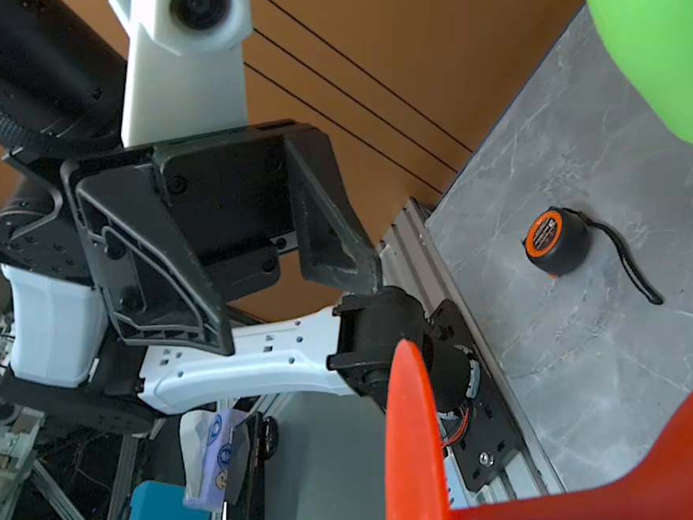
Does pixel (469, 120) lie beyond 10 inches of the camera? Reply YES or NO.
=> YES
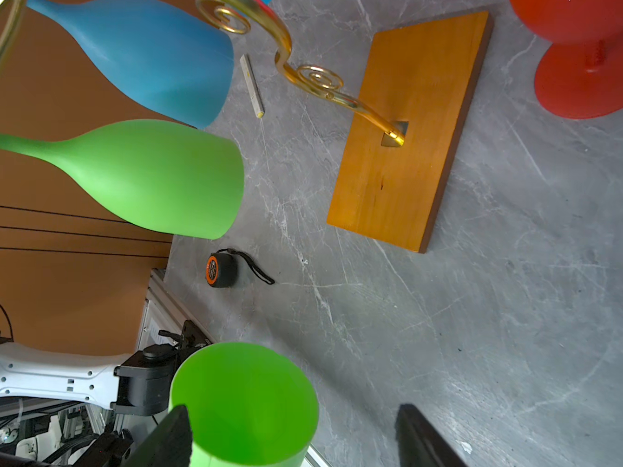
Does pixel (344, 403) lie beyond 25 inches of the camera? Reply YES or NO.
=> NO
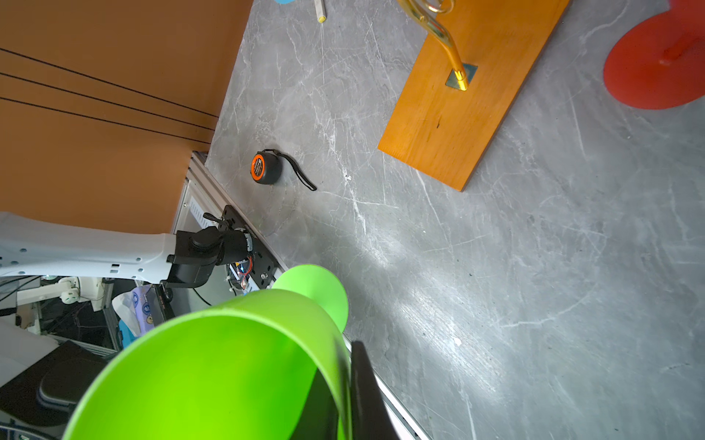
Does pixel (579, 417) lie beyond 4 inches of the camera? Reply YES or NO.
=> YES
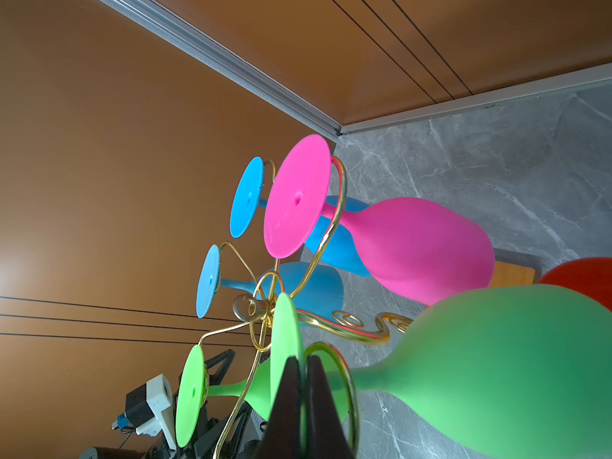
Does pixel (191, 311) lie beyond 13 inches of the camera? Reply YES or NO.
=> YES
